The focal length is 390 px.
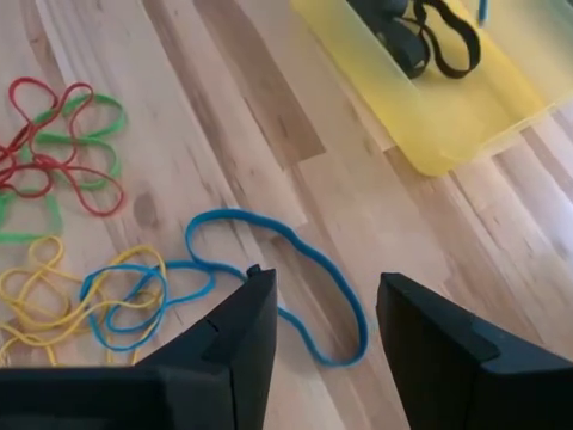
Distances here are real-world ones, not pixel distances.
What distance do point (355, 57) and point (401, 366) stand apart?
0.973 feet

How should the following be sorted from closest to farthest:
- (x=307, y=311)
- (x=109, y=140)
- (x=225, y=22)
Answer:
1. (x=307, y=311)
2. (x=109, y=140)
3. (x=225, y=22)

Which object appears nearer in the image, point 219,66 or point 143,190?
point 143,190

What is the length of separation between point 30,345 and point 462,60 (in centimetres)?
43.0

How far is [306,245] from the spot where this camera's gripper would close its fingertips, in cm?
17.8

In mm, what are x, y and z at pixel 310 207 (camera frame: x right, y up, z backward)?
(20, 6, -306)

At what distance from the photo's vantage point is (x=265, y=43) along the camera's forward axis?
360 mm

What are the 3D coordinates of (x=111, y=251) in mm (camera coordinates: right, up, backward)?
(-124, -26, -278)

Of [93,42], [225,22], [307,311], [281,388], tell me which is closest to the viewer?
[281,388]

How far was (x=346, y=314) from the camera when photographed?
0.914 ft

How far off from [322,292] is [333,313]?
17 mm

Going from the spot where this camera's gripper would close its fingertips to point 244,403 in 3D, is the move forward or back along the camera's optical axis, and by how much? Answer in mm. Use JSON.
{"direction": "back", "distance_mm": 43}

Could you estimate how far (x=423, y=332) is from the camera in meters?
0.07

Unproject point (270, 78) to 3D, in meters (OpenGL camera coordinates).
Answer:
(-0.014, 0.122, -0.346)

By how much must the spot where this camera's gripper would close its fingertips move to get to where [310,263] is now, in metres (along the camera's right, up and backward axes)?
(0.005, -0.017, -0.181)

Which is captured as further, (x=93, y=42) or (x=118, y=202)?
(x=93, y=42)

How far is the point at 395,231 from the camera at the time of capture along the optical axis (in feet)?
1.00

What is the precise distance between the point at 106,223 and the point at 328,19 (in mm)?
250

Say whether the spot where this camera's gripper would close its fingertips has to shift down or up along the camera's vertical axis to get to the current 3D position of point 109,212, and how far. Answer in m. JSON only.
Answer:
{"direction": "up", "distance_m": 0.021}

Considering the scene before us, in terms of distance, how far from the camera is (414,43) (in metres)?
0.34

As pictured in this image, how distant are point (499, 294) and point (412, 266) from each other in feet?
0.24

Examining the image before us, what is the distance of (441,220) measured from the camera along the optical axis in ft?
1.03

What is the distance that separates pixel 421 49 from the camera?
33.9 centimetres

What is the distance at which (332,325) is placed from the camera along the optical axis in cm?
27.5

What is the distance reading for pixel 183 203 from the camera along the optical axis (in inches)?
11.64

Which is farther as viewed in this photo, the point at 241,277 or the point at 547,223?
the point at 547,223

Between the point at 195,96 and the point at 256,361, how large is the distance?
0.30m
